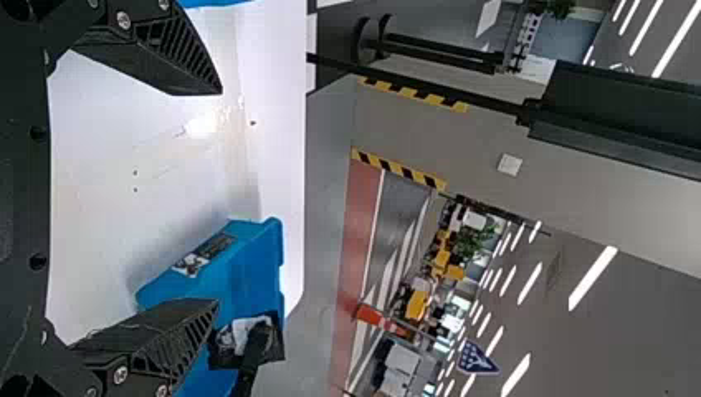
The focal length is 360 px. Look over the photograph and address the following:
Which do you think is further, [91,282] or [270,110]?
[270,110]

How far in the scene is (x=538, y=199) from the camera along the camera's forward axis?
2.363 metres

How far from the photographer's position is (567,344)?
13.955ft

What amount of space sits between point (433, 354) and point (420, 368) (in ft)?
1.898

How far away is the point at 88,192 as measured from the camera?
1.163 ft

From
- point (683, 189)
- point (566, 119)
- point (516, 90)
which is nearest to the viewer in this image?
point (566, 119)

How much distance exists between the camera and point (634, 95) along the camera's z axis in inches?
52.32

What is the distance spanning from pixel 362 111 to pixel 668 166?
1.808 metres

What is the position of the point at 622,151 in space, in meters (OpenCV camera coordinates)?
(1.108, -0.188, 1.447)

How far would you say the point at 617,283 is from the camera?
377.9cm

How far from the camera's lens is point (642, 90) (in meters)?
1.319

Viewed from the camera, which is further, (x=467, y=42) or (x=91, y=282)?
(x=467, y=42)

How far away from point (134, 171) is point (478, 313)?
9645 millimetres

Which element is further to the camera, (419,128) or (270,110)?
(419,128)

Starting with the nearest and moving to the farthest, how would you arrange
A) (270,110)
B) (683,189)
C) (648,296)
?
(270,110), (683,189), (648,296)

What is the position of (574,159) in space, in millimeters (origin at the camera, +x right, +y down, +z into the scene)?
(1356, -228, 2154)

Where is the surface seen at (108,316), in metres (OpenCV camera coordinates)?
(-0.293, 0.145, 0.428)

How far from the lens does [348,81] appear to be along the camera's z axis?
8.007 feet

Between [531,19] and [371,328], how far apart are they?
1014.6 cm

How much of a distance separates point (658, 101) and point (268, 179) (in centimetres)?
147.9

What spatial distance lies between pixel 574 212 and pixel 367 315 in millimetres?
3711

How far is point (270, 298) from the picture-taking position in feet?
2.217

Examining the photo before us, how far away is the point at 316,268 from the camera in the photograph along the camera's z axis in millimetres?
3250
